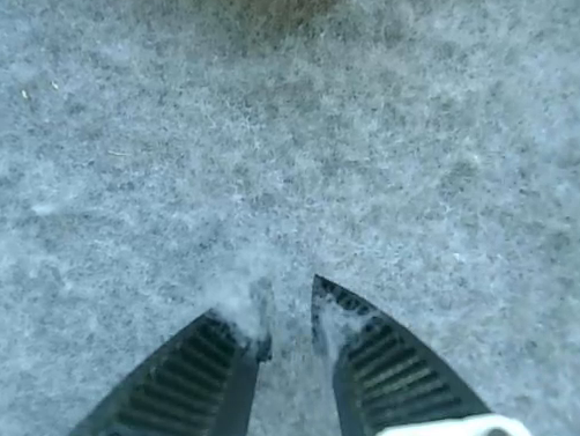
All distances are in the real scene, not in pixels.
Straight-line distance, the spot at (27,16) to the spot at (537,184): 138 millimeters.
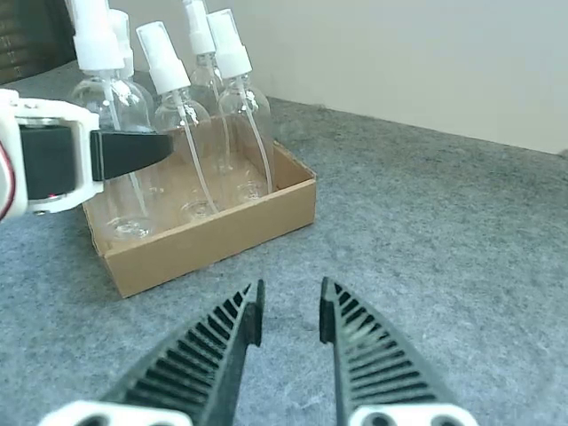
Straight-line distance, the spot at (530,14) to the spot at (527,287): 240 millimeters.
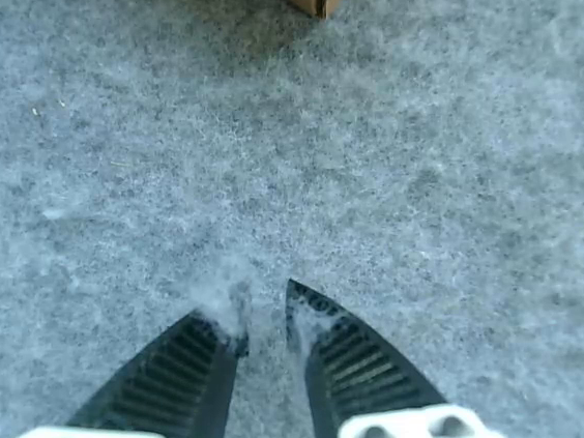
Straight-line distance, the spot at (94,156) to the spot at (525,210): 121 millimeters.
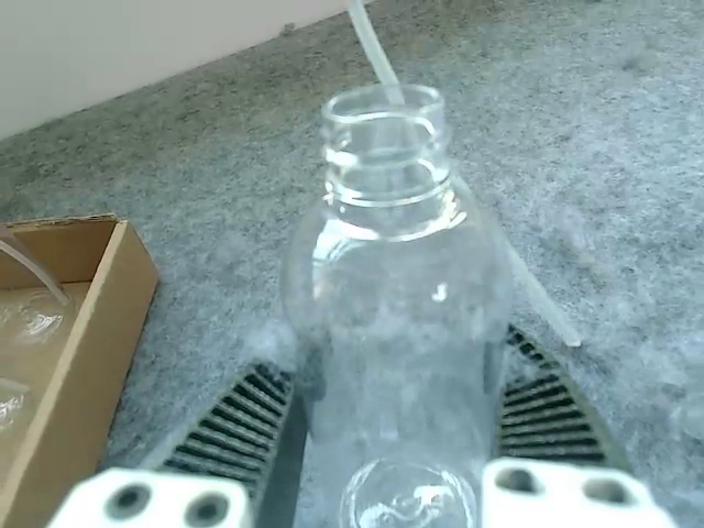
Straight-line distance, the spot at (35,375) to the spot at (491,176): 248 millimeters.
